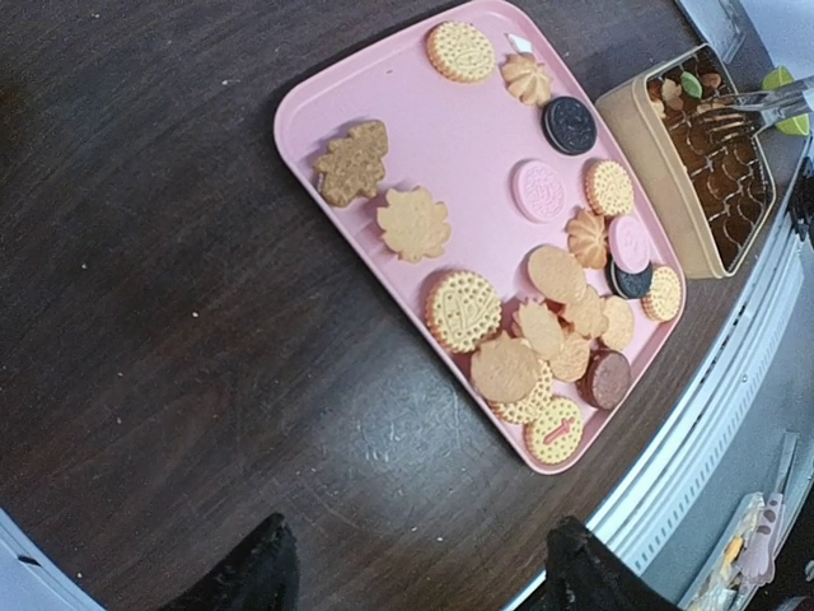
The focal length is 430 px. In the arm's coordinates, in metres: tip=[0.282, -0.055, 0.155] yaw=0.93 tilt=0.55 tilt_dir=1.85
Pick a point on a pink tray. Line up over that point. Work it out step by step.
Pink tray: at (459, 136)
Where the gripper would land: (330, 412)
Offset right in the image ~ 0.078 m
Offset up in the image ~ 0.169 m
Image right, in the arm's axes = (cos(yaw), sin(yaw)) = (cos(0.93), sin(0.93)) = (0.598, 0.802)
Image up, in the arm's axes = (-sin(yaw), cos(yaw)) = (-0.802, 0.598)
Move = offset right * image right + offset up * image up = 0.078 * (0.598, 0.802) + 0.169 * (-0.802, 0.598) = (-0.089, 0.164) m
Goal = tip + move = (0.282, -0.055) + (-0.089, 0.164) = (0.193, 0.109) m
Distance to move = sqrt((-0.089)**2 + 0.164**2) = 0.187 m
Lined up before the move (within 0.02 m)? 0.187 >= 0.02, so no
